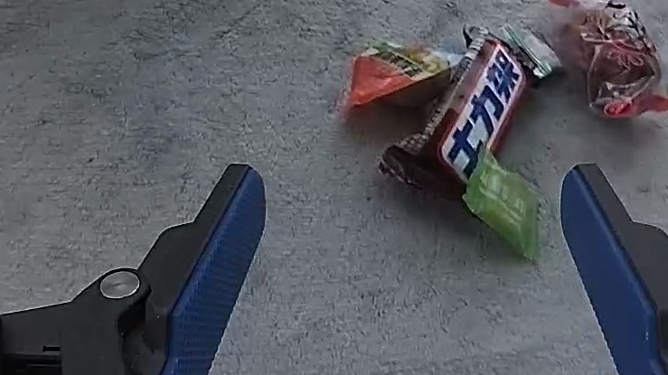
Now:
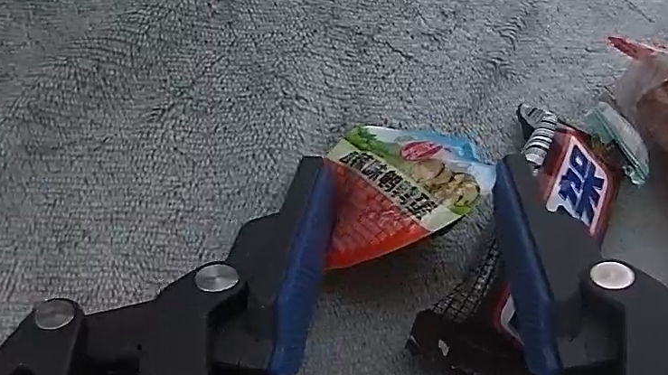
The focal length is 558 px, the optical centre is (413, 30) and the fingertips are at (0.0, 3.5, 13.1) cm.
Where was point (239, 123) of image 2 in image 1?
[273, 41]
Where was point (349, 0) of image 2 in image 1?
out of view
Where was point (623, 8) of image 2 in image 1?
out of view
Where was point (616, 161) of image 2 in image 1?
[524, 60]
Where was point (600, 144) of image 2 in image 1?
[513, 48]
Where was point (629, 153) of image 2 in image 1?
[533, 55]
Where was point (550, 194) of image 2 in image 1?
[479, 78]
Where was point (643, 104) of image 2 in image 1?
[562, 34]
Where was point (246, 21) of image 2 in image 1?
out of view
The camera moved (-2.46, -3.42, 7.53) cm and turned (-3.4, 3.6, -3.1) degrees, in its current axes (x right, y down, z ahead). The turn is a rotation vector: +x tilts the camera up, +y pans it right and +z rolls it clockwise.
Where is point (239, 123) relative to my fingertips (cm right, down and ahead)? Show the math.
Match in image 1: (273, 41)
Lens distortion: small
Corrected for the turn = (273, 41) rotated by (3.4, -3.6, 3.1) degrees = (235, -1)
Shift in y = -1 - 123 = -124 px
Pixels from centre = -1 - 30 = -31 px
Depth = (focal length * move down - pixels from centre * move ahead) / shift = (558 * (-3.42) - (-31) * 7.53) / (-124) = (-1908.36 - (-233.43)) / (-124) = -1674.93 / (-124) = 13.5 cm
Right of the camera ~ -4.4 cm
Down from the camera ~ 2.4 cm
Offset = (right, down, depth) - fingertips = (-4.4, 2.4, 13.5) - (0.0, 3.5, 13.1) = (-4.4, -1.1, 0.4) cm
Is that point where the fingertips would close? maybe
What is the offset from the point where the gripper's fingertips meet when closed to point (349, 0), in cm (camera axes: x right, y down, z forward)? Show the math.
Match in image 1: out of view, so can't triangulate
Depth ~ 16.1 cm
Right of the camera = (x - centre x) * depth / focal length = (349 - 413) * 16.1 / 558 = -1.8 cm
Down from the camera = (y - centre y) * depth / focal length = (0 - 30) * 16.1 / 558 = -0.9 cm
Offset = (right, down, depth) - fingertips = (-1.8, -0.9, 16.1) - (0.0, 3.5, 13.1) = (-1.8, -4.4, 3.0) cm
Is that point where the fingertips would close? no
